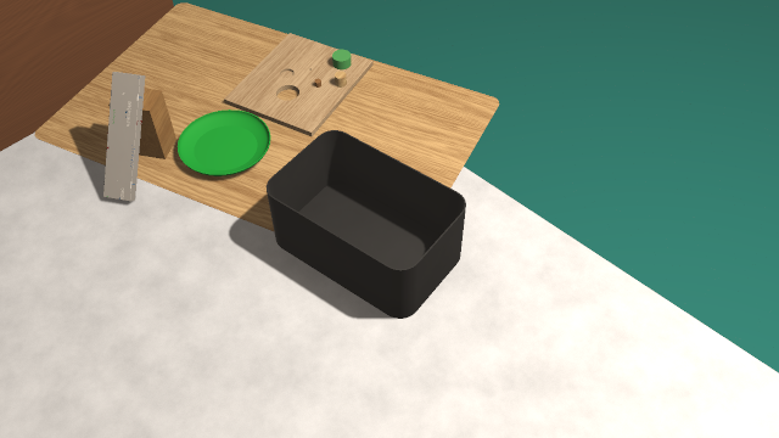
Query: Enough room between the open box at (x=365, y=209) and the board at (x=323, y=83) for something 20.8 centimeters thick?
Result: No
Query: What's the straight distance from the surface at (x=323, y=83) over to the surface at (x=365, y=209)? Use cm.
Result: 28.5
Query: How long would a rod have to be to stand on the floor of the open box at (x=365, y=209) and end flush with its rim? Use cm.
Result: 10.7
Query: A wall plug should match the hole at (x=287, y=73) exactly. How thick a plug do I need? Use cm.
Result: 2.5
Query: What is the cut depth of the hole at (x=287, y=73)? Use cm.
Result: 0.4
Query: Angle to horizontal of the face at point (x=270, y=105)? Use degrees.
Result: 0
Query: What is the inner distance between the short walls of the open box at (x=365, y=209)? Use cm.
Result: 23.7
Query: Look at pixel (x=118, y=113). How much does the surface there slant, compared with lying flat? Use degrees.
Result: 49
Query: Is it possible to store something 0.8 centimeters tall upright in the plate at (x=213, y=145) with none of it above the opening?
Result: Yes
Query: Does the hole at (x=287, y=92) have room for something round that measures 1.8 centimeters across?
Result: Yes
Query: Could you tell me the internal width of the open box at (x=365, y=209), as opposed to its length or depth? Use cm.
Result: 14.8
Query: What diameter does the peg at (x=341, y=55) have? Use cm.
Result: 3.2
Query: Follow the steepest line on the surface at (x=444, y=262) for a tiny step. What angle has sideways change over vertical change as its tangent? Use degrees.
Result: 0
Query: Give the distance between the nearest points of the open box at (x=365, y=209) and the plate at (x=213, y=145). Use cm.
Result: 10.6
